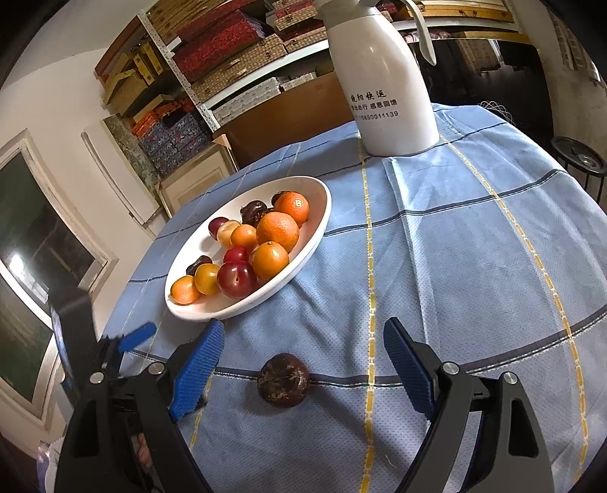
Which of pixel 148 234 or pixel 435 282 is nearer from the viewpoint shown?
pixel 435 282

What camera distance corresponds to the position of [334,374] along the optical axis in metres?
0.154

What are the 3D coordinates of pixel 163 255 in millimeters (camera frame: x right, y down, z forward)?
(-336, -7, 484)

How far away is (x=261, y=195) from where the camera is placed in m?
0.379

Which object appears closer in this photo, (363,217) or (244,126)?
(363,217)

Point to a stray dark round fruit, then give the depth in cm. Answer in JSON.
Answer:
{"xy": [283, 380], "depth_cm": 14.7}

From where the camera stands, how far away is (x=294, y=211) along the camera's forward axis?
0.867ft

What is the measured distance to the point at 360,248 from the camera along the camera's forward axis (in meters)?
0.230

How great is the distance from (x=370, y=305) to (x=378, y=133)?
0.274m

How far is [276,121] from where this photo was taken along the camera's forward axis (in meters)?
1.028

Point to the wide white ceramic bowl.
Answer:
[319,212]

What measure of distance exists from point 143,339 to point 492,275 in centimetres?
35.9

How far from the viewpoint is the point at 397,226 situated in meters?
0.225

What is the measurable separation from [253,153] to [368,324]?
1197 millimetres

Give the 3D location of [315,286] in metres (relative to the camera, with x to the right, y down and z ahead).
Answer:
(0.010, 0.027, 0.223)

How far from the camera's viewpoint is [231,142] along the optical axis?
1121 mm

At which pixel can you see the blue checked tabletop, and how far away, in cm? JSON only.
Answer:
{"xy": [455, 266], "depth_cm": 16.6}

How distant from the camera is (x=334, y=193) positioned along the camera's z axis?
325mm

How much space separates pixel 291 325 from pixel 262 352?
37mm

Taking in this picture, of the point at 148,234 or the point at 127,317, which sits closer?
the point at 127,317
